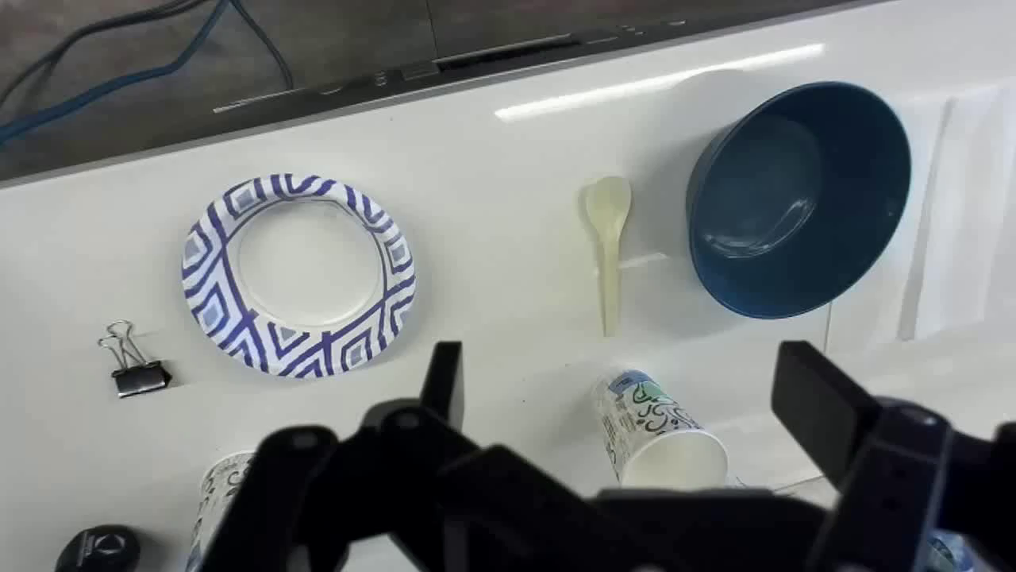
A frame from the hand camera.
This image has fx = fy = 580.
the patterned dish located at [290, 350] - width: 15 cm
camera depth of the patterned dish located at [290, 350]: 43 cm
